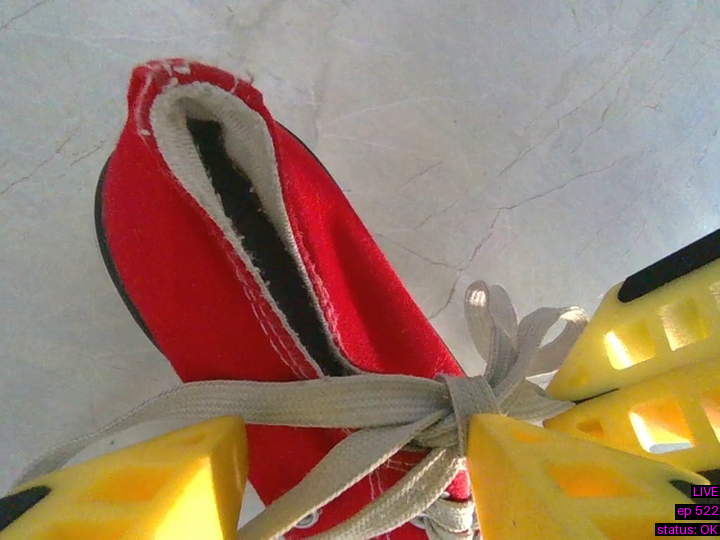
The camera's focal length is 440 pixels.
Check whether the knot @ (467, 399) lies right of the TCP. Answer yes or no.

Yes.

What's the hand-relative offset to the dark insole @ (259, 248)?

Left by 1.9 cm, up by 3.9 cm, forward by 1.0 cm.

